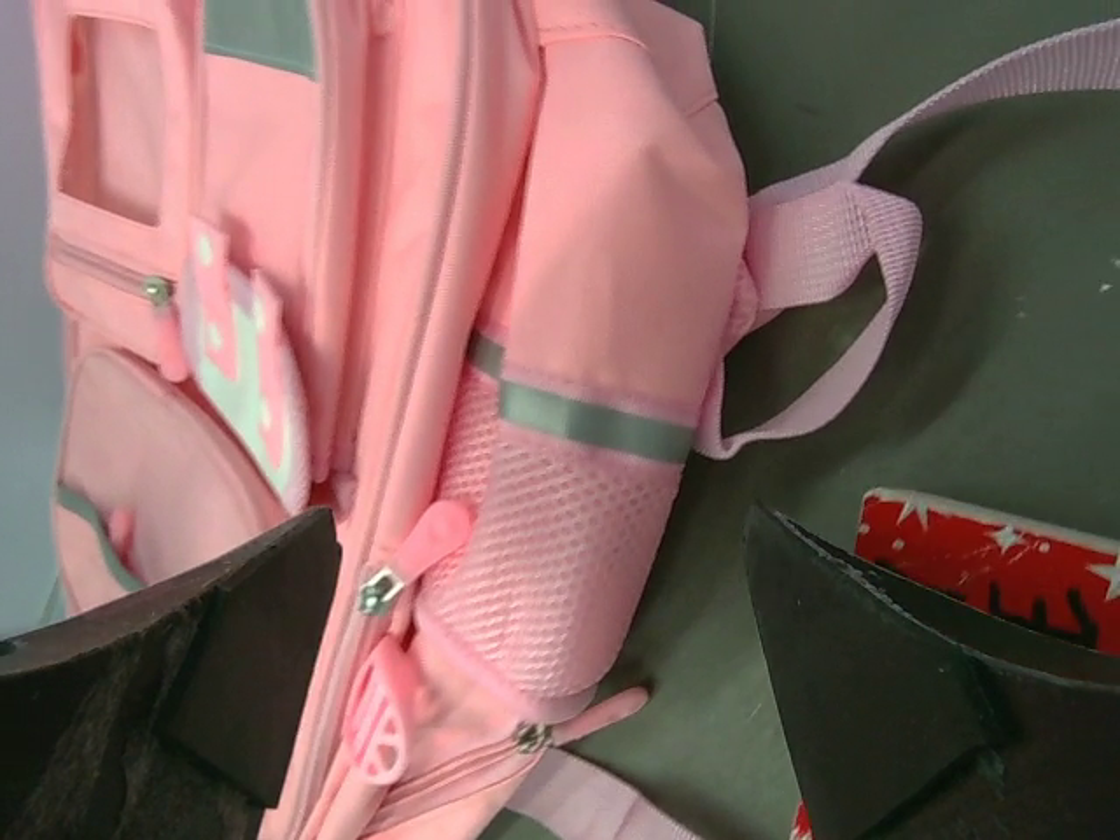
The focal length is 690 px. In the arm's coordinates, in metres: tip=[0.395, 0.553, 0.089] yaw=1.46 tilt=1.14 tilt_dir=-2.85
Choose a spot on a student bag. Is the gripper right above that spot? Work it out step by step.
Student bag: at (578, 228)
Going straight down, the gripper lands at: (575, 518)
Gap right in the image ≈ 0.009 m
Gap up in the image ≈ 0.063 m
Image right, in the arm's axes = (cos(yaw), sin(yaw)) = (cos(1.46), sin(1.46)) = (0.111, 0.994)
Image up, in the arm's axes = (-sin(yaw), cos(yaw)) = (-0.994, 0.111)
Move = gap right × image right + gap up × image up = 0.009 × (0.111, 0.994) + 0.063 × (-0.994, 0.111) = (-0.062, 0.016) m
Target = tip + move = (0.395, 0.553) + (-0.062, 0.016) = (0.333, 0.569) m
Length of the move = √((-0.062)² + 0.016²) = 0.064 m
Lined up (within 0.02 m)? 0.064 ≥ 0.02, so no
